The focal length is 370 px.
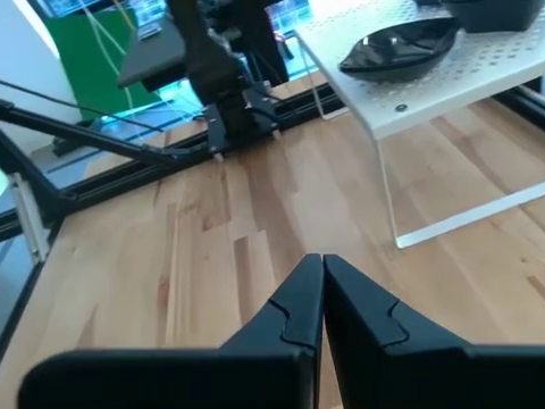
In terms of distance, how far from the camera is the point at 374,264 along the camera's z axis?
37.9 centimetres

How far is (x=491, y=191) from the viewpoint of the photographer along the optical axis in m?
0.392

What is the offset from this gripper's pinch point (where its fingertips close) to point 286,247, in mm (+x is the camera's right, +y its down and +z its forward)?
(2, 32, 331)

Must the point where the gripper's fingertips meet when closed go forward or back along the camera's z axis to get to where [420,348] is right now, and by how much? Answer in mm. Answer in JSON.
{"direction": "back", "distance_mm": 54}

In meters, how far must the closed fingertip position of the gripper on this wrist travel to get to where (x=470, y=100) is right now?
0.246

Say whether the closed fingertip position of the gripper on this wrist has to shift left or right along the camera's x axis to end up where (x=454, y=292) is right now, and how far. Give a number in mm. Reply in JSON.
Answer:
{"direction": "right", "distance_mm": 150}

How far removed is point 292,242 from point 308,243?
2.1cm

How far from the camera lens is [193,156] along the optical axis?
2.120 ft

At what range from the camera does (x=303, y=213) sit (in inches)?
18.58

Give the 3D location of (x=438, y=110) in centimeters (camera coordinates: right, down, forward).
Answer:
(13.2, -7.4, 28.4)

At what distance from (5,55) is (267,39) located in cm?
283.4

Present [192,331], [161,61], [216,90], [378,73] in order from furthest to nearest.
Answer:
1. [161,61]
2. [216,90]
3. [192,331]
4. [378,73]

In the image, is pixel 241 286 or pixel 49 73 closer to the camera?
pixel 241 286

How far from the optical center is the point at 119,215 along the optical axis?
2.038 ft

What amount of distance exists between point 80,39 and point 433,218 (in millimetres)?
3181

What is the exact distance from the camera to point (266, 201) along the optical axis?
20.31 inches

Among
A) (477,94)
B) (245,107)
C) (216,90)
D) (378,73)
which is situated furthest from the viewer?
(245,107)

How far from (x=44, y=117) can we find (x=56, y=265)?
0.751 feet

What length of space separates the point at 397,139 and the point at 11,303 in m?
0.604

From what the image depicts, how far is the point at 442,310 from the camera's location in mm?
318

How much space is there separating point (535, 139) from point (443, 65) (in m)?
0.199

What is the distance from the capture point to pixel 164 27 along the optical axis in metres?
1.235

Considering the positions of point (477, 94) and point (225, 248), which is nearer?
point (477, 94)

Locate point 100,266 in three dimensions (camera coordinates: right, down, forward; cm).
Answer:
(-24.7, 8.9, 54.0)

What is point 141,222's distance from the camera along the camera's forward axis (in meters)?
0.586

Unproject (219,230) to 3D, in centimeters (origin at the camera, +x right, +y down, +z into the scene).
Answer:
(-7.1, 3.5, 50.5)
